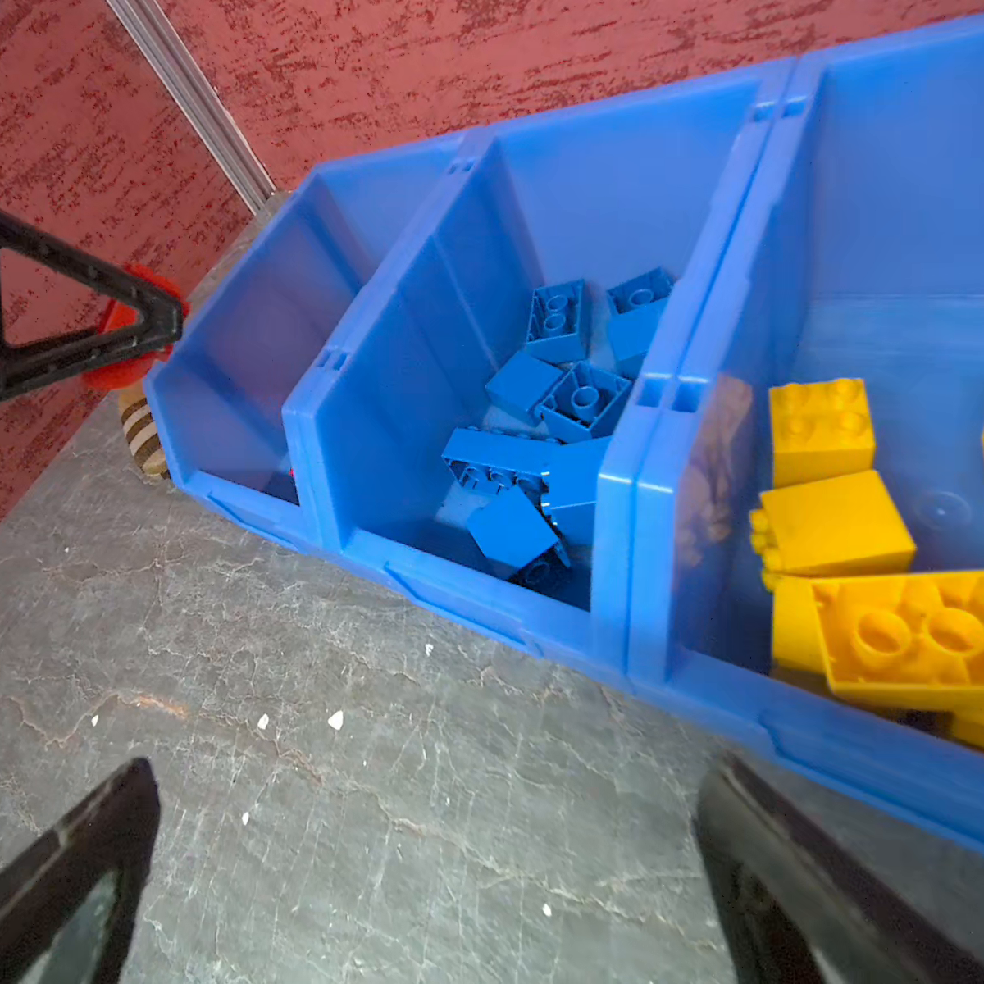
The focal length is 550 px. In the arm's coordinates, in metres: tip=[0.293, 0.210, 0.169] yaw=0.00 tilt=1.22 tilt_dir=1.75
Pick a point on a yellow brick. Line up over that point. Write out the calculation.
Yellow brick: pixel (825, 527)
Where the gripper would land: (611, 903)
Offset right in the image ≈ 0.106 m
Offset up in the image ≈ 0.096 m
Image right, in the arm's axes = (cos(yaw), sin(yaw)) = (cos(0.00), sin(0.00)) = (1.000, 0.000)
Image up, in the arm's axes = (-sin(yaw), cos(yaw)) = (0.000, 1.000)
Move = offset right × image right + offset up × image up = 0.106 × (1.000, 0.000) + 0.096 × (0.000, 1.000) = (0.106, 0.096) m
Goal = tip + move = (0.293, 0.210) + (0.106, 0.096) = (0.399, 0.306) m
Distance to move = √(0.106² + 0.096²) = 0.143 m
Lined up to begin with (within 0.02 m)? 0.143 ≥ 0.02, so no
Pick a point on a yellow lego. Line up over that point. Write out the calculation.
Yellow lego: pixel (825, 442)
Where the gripper would land: (611, 903)
Offset right in the image ≈ 0.117 m
Offset up in the image ≈ 0.124 m
Image right, in the arm's axes = (cos(yaw), sin(yaw)) = (cos(0.00), sin(0.00)) = (1.000, 0.000)
Image up, in the arm's axes = (-sin(yaw), cos(yaw)) = (0.000, 1.000)
Move = offset right × image right + offset up × image up = 0.117 × (1.000, 0.000) + 0.124 × (0.000, 1.000) = (0.117, 0.124) m
Goal = tip + move = (0.293, 0.210) + (0.117, 0.124) = (0.410, 0.334) m
Distance to move = √(0.117² + 0.124²) = 0.170 m
Lined up to begin with (within 0.02 m)? 0.170 ≥ 0.02, so no
